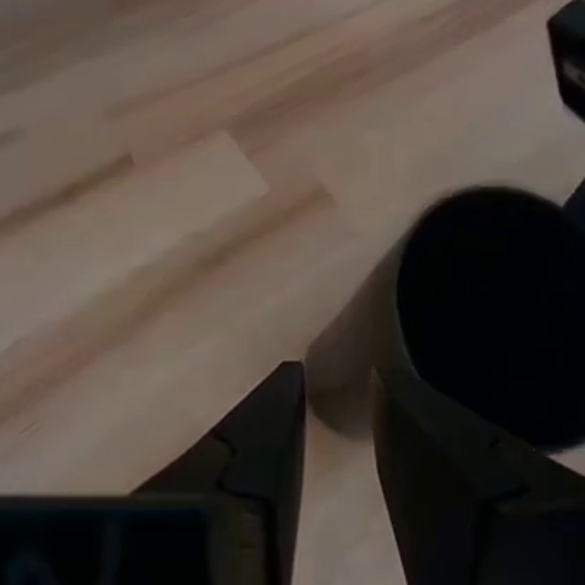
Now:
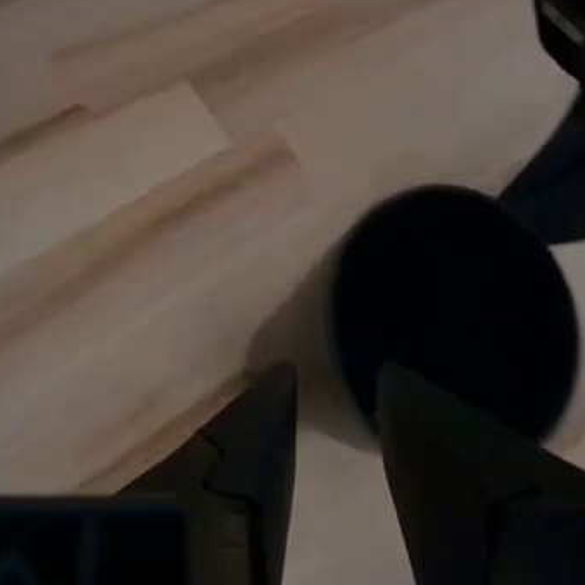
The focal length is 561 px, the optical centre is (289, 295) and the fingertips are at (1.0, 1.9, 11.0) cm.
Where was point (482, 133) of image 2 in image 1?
[516, 167]
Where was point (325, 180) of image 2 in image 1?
[364, 217]
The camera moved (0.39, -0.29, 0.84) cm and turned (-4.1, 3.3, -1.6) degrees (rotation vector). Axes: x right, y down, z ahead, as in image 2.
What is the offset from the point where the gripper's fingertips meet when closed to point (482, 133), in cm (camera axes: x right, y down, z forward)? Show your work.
Same point in image 1: (516, 167)
Lens distortion: small
With the camera's turn undone = (516, 167) rotated by (4.1, -3.3, 1.6) degrees = (487, 133)
Parallax in x = 487 - 482 = 5 px, too small to triangulate
Depth ~ 32.9 cm
Right of the camera = (x - centre x) * depth / focal length = (482 - 289) * 32.9 / 561 = 11.3 cm
Down from the camera = (y - centre y) * depth / focal length = (133 - 295) * 32.9 / 561 = -9.5 cm
From the fingertips = (right, down, depth) - fingertips = (11.3, -9.5, 32.9) - (1.0, 1.9, 11.0) = (10.3, -11.4, 21.9) cm
Would the fingertips close on that exact spot? no
